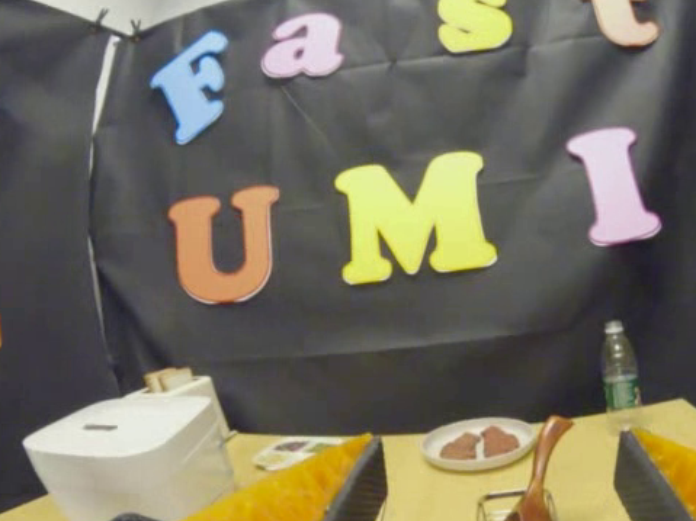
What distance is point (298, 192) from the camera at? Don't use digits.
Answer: one hundred fifteen centimetres
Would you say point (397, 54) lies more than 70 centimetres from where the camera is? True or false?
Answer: true
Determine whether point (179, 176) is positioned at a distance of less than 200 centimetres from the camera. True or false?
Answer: true
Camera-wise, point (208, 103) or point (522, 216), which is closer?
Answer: point (522, 216)
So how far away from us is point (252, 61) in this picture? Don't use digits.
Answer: one hundred twenty-one centimetres
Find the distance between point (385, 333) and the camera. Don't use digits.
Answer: one hundred seven centimetres
